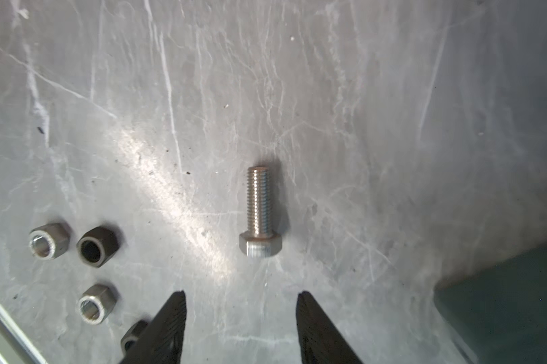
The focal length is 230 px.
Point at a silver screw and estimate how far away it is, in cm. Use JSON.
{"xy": [260, 241], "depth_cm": 13.2}
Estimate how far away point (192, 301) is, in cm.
17.3
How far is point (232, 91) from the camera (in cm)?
14.2
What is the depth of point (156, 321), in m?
0.075
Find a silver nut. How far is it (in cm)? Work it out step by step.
Position in the image: (96, 304)
Opposite edges: (84, 292), (107, 315)
Span in pixels = √((107 - 84)² + (315 - 292)²) = 33 px
Real span ≈ 2.4 cm
Distance from the camera = focal length × real span / span in pixels = 230 × 2.4 / 33 = 16.7 cm
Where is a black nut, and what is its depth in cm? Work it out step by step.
Position in the image: (98, 246)
Opposite edges: (85, 233), (109, 258)
Span in pixels = √((109 - 85)² + (258 - 233)²) = 35 px
Real span ≈ 2.4 cm
Distance from the camera = focal length × real span / span in pixels = 230 × 2.4 / 35 = 15.8 cm
